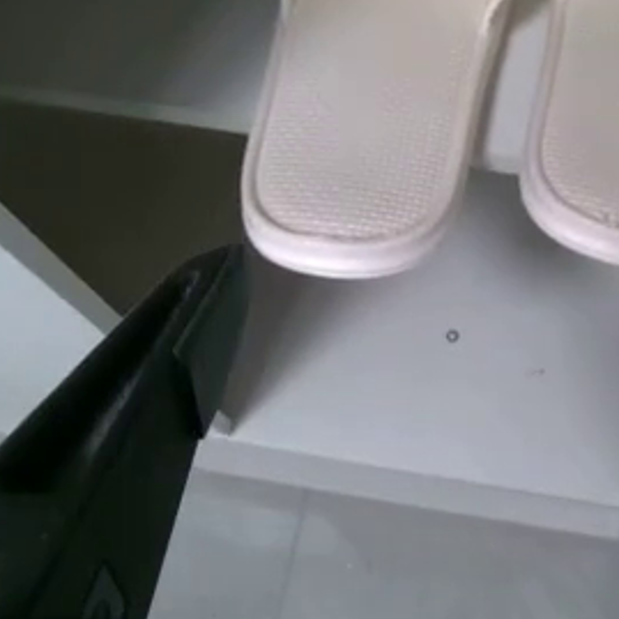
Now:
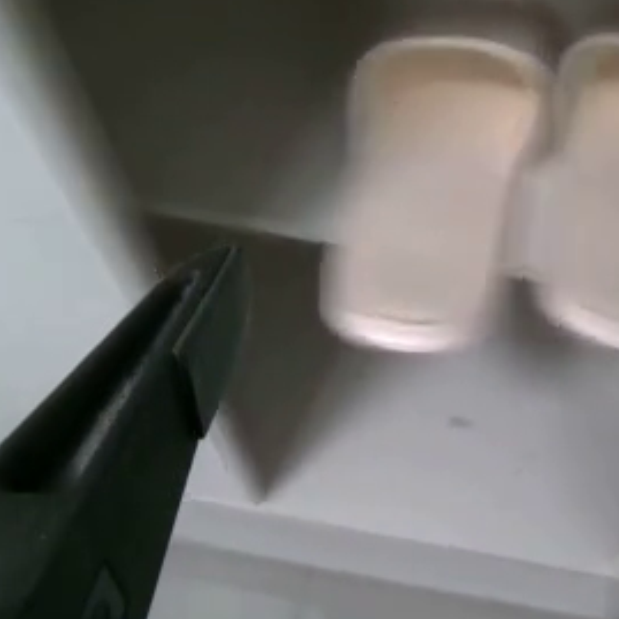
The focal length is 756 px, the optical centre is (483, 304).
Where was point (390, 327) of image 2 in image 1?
[329, 247]
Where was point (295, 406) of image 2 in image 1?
[267, 322]
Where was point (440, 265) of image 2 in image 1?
[394, 162]
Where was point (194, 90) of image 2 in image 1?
out of view
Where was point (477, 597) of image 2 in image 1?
[484, 514]
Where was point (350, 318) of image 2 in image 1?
[279, 236]
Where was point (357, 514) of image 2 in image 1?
[341, 441]
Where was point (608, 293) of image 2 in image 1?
[615, 191]
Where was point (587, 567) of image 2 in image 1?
[600, 494]
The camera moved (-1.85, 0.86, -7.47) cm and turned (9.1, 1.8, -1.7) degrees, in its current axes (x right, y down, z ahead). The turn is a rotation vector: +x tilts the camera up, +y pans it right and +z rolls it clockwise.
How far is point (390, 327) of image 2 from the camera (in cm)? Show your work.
Same point in image 1: (329, 247)
Lens distortion: small
With the camera's turn undone = (329, 247) rotated by (-9.1, -1.8, 1.7) degrees = (304, 362)
Disparity in x = 304 - 390 = -86 px
Pixels from centre = 304 - 483 = -179 px
Depth = (focal length * move right - pixels from centre * move ahead) / disparity = (756 * (-1.85) - (-179) * (-7.47)) / (-86) = (-1398.6 - 1337.13) / (-86) = -2735.73 / (-86) = 31.8 cm
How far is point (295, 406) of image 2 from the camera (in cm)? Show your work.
Same point in image 1: (267, 322)
Lens distortion: small
With the camera's turn undone = (267, 322) rotated by (-9.1, -1.8, 1.7) degrees = (235, 437)
Disparity in x = 235 - 295 = -60 px
Pixels from centre = 235 - 483 = -248 px
Depth = (focal length * move right - pixels from centre * move ahead) / disparity = (756 * (-1.85) - (-248) * (-7.47)) / (-60) = (-1398.6 - 1852.56) / (-60) = -3251.16 / (-60) = 54.2 cm
